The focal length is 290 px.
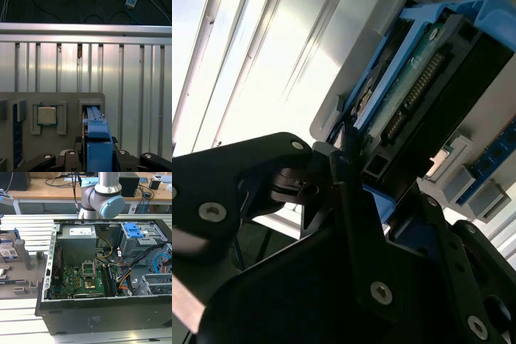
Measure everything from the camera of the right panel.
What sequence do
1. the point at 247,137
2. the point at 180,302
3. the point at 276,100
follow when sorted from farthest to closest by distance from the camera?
the point at 247,137 > the point at 276,100 > the point at 180,302

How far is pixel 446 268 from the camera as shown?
8.5cm

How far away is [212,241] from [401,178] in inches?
3.02

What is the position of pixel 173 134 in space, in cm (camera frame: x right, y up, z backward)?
(-16.9, 3.7, -28.3)

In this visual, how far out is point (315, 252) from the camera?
7.9cm

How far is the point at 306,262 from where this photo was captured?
75mm

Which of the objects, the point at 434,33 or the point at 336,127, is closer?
the point at 434,33

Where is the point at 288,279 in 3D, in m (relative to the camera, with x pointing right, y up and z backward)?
(-0.013, -0.026, -0.068)

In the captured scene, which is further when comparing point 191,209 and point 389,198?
point 389,198

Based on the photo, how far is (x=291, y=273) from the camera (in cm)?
7.0

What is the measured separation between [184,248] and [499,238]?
1.160 feet

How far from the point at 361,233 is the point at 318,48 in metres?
0.198

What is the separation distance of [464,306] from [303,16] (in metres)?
0.229

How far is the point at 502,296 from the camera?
95mm

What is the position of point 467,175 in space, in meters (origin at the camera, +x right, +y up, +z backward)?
(0.117, -0.004, -0.264)

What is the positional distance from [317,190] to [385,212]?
0.031m

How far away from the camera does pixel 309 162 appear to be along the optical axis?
0.376 feet

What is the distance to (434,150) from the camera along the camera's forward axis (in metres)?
0.111

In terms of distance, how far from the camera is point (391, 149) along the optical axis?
0.115 m

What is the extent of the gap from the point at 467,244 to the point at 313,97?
0.190 metres

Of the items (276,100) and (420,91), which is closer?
(420,91)

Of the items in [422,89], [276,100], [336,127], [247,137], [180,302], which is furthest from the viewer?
[247,137]

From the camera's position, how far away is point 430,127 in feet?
0.351
